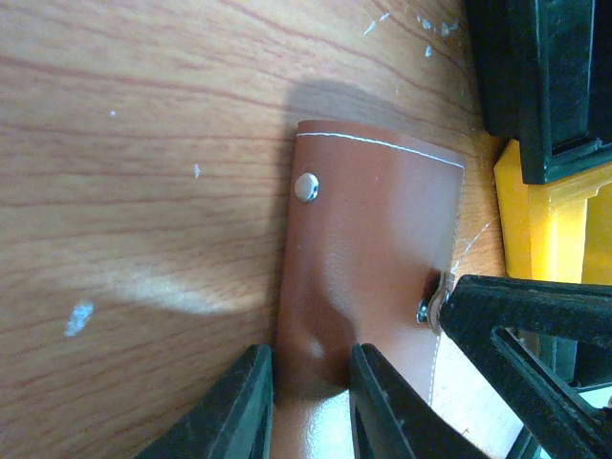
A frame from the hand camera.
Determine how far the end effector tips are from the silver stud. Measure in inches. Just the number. 1.8
